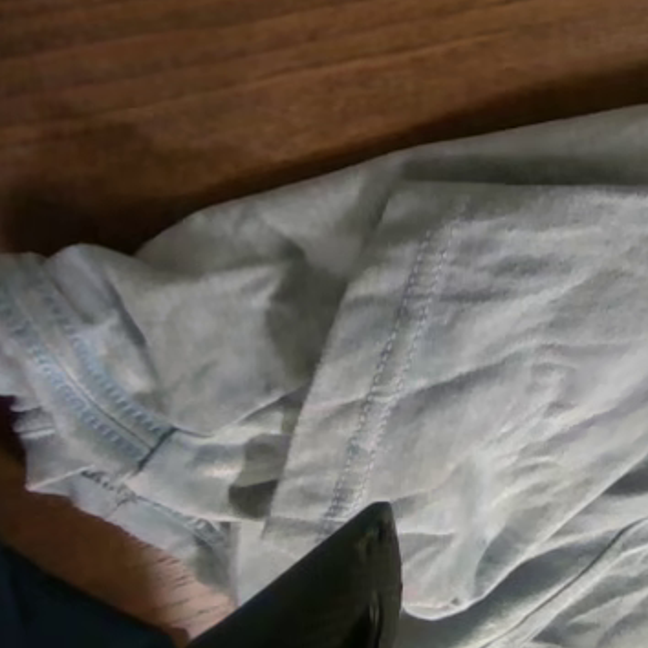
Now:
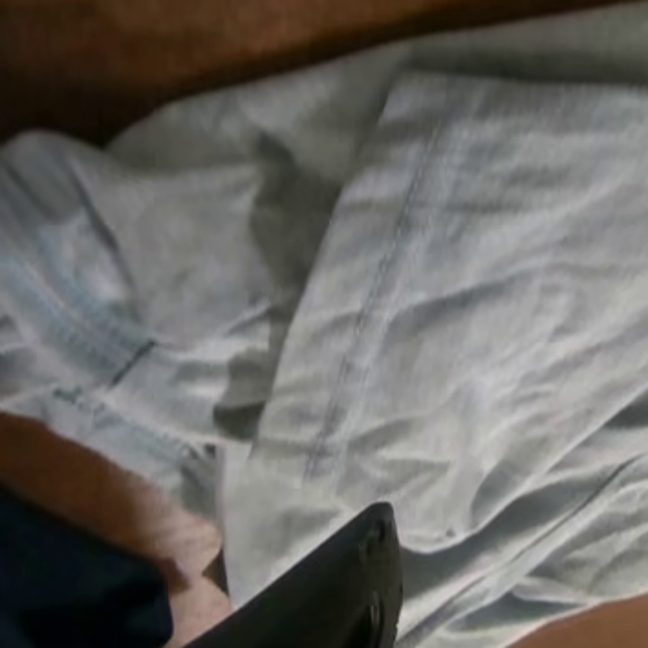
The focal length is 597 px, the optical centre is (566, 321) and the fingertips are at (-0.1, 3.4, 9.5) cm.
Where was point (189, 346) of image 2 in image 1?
[207, 433]
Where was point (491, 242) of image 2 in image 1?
[483, 328]
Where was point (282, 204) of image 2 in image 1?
[295, 300]
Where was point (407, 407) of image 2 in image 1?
[411, 484]
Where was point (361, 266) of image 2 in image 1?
[364, 356]
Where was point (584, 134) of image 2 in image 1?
[563, 228]
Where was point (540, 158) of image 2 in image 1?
[524, 250]
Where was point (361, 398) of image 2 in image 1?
[367, 478]
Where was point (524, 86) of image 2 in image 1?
[505, 190]
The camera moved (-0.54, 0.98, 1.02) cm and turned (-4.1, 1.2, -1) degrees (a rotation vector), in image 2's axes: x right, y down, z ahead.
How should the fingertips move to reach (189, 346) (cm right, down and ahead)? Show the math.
Same point in image 1: (207, 433)
Lens distortion: small
Corrected for the turn = (207, 433) rotated by (4.1, -1.2, 1) degrees = (192, 384)
Parallax in y = 384 - 346 = 38 px
Pixels from centre = 384 - 321 = 63 px
Depth = (focal length · move down - pixels from centre · move ahead) / parallax = (597 · 0.98 - 63 · 1.02) / 38 = (585.06 - 64.26) / 38 = 520.8 / 38 = 13.7 cm
Right of the camera = (x - centre x) · depth / focal length = (189 - 566) · 13.7 / 597 = -8.7 cm
Down from the camera = (y - centre y) · depth / focal length = (346 - 321) · 13.7 / 597 = 0.6 cm
Offset = (right, down, depth) - fingertips = (-8.7, 0.6, 13.7) - (-0.1, 3.4, 9.5) = (-8.6, -2.8, 4.2) cm
If I closed now, would that point be between the fingertips? no
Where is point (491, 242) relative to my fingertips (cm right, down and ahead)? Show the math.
Same point in image 1: (483, 328)
Lens distortion: small
Corrected for the turn = (483, 328) rotated by (4.1, -1.2, 1) degrees = (470, 284)
Parallax in y = 284 - 242 = 42 px
Pixels from centre = 284 - 321 = -37 px
Depth = (focal length · move down - pixels from centre · move ahead) / parallax = (597 · 0.98 - (-37) · 1.02) / 42 = (585.06 - (-37.74)) / 42 = 622.8 / 42 = 14.8 cm
Right of the camera = (x - centre x) · depth / focal length = (491 - 566) · 14.8 / 597 = -1.9 cm
Down from the camera = (y - centre y) · depth / focal length = (242 - 321) · 14.8 / 597 = -2.0 cm
Offset = (right, down, depth) - fingertips = (-1.9, -2.0, 14.8) - (-0.1, 3.4, 9.5) = (-1.8, -5.4, 5.3) cm
If I closed now, would that point be between the fingertips? no
